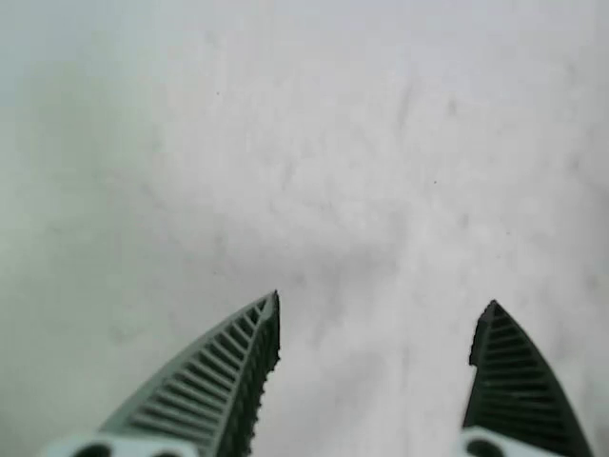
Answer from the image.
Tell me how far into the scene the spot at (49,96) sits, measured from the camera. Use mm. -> 166 mm
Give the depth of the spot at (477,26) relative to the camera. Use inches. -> 6.1 in
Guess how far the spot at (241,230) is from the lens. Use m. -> 0.155 m
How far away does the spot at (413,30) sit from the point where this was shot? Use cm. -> 15.6 cm
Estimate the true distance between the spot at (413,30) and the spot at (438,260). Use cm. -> 8.2 cm
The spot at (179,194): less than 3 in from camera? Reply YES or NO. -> NO
